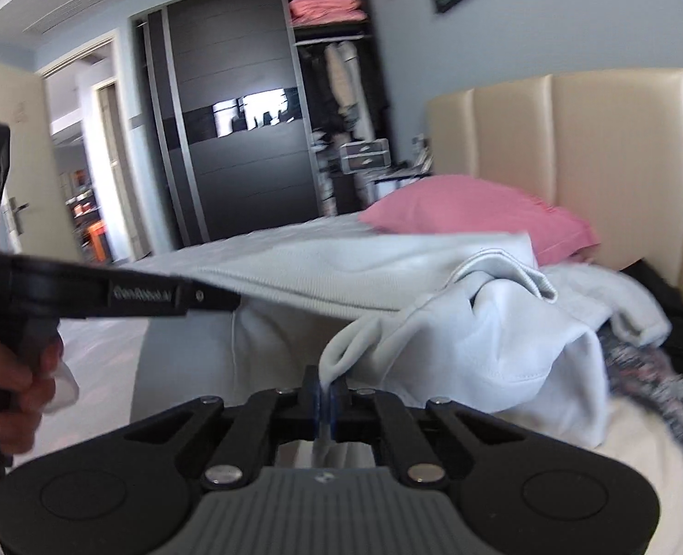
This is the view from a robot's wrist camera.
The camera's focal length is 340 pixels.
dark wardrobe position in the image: 235,135
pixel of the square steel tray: square steel tray not visible
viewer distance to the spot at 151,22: 1.77 m
